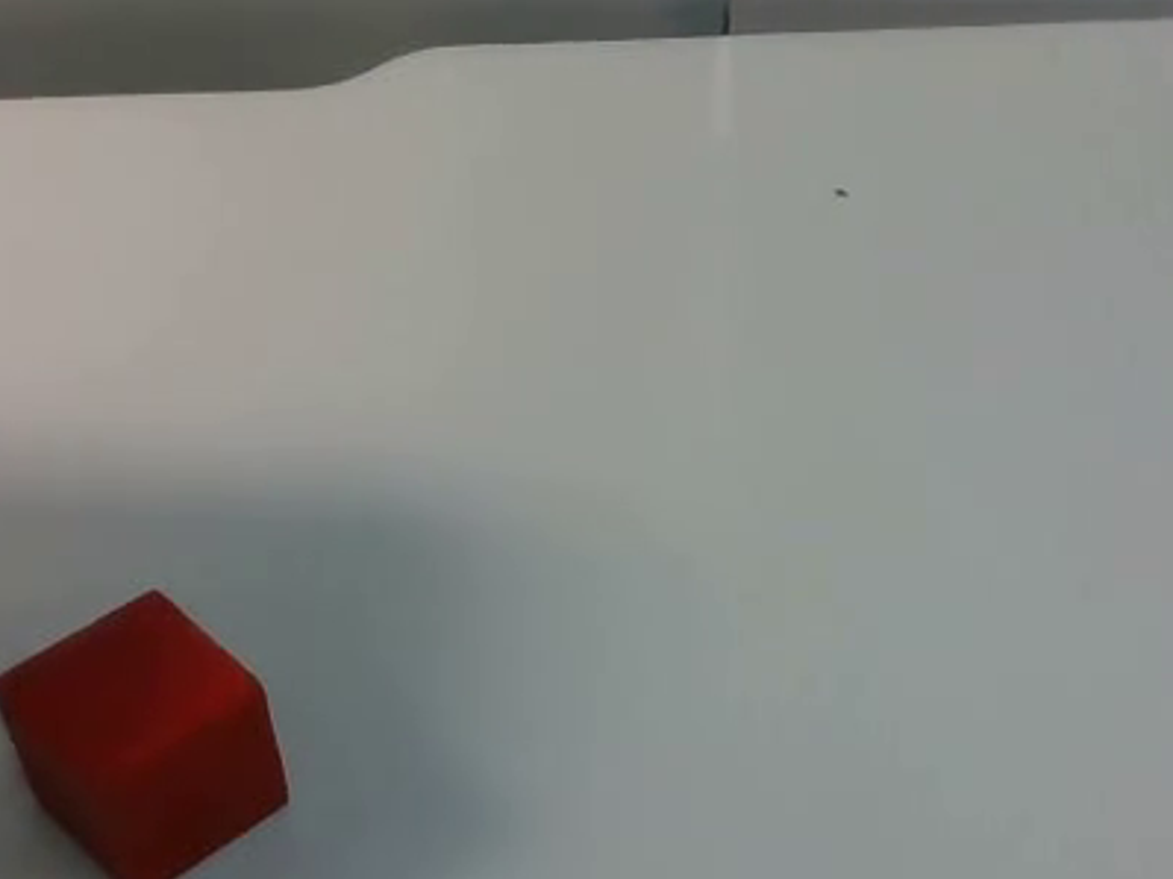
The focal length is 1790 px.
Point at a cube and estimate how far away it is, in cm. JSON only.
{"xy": [139, 742], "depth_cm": 44.1}
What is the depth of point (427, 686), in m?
0.52
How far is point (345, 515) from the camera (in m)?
0.57
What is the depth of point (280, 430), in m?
0.60
